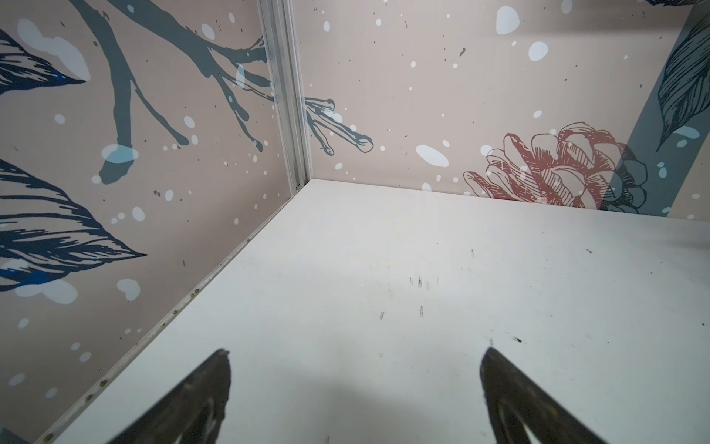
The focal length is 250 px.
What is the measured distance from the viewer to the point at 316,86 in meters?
0.469

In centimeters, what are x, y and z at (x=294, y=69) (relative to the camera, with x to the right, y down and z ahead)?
(-10.8, -24.9, 45.3)

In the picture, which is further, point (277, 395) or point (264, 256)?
point (264, 256)

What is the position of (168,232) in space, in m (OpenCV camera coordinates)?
(-0.225, 0.019, 0.303)

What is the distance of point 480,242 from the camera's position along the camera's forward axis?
1.093 feet

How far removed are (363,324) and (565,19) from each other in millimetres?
453

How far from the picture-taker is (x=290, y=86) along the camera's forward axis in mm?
461

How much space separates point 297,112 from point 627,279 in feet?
1.729

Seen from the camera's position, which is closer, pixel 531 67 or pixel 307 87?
pixel 531 67

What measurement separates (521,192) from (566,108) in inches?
5.24

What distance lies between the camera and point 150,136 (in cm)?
27.3

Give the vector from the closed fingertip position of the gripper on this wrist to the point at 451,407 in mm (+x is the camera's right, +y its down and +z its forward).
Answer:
(73, 80, 89)

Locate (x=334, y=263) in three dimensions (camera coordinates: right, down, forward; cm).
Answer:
(-2.4, 5.5, 31.1)

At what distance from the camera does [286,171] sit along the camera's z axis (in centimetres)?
52.4

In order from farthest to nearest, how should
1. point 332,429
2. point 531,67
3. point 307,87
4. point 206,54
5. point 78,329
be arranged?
point 307,87, point 531,67, point 206,54, point 78,329, point 332,429

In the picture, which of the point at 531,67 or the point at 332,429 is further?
the point at 531,67

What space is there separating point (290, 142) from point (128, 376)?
1.309ft

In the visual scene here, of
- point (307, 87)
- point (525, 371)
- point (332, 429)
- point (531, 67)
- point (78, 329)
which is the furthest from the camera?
point (307, 87)

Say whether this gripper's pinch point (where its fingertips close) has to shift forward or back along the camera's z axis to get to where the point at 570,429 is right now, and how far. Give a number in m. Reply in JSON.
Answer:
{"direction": "back", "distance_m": 0.034}

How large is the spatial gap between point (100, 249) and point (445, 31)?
0.503 m

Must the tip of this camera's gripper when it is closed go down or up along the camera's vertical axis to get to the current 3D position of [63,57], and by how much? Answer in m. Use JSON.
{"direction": "up", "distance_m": 0.173}

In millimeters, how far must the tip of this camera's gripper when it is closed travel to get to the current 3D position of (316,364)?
139

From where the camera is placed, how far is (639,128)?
0.364 metres

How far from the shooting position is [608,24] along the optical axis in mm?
328

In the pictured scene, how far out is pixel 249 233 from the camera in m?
0.442

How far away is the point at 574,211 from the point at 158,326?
1.961 ft

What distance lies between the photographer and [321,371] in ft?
0.679
